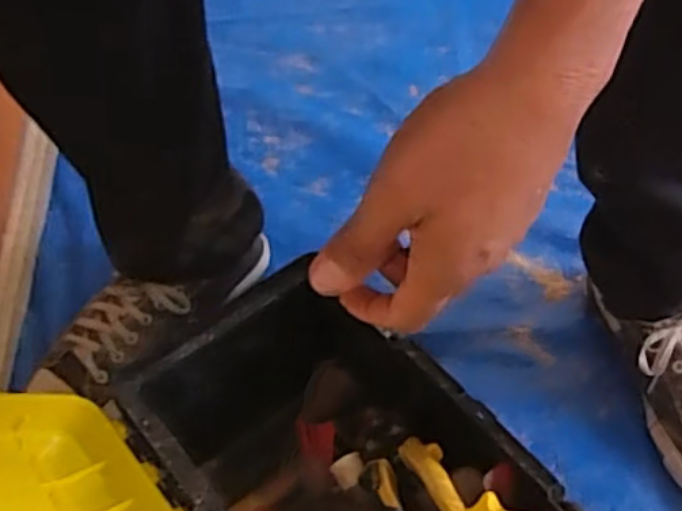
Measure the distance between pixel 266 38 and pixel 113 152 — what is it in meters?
0.542

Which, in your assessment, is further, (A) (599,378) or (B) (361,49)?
(B) (361,49)

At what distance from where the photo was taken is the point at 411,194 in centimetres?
35.2

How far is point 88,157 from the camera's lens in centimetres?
62.5

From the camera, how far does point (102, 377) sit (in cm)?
73.6

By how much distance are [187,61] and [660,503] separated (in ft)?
1.667

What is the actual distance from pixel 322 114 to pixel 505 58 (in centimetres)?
66.5

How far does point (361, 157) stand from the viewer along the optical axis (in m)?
0.907

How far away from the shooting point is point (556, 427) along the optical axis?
683 mm

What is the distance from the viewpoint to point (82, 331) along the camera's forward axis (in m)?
0.777

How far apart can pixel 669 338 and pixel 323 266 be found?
14.50 inches

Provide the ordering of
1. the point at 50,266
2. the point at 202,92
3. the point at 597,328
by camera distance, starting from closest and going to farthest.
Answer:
1. the point at 202,92
2. the point at 597,328
3. the point at 50,266

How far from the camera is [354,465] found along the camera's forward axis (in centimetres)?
60.1

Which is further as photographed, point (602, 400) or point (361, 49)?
point (361, 49)

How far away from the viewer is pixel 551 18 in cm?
31.4

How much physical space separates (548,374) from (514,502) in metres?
0.236

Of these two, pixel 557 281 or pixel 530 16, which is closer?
pixel 530 16

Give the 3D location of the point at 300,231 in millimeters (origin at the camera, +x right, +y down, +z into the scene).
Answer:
(-40, -24, 865)

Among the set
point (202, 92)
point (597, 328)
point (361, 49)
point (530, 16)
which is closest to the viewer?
point (530, 16)

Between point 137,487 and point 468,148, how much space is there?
1.167 ft

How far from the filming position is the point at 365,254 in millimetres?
383

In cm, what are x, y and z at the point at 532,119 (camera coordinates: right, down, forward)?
(8.0, -5.6, 32.9)

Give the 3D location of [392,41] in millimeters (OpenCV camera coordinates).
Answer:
(73, -279, 1080)
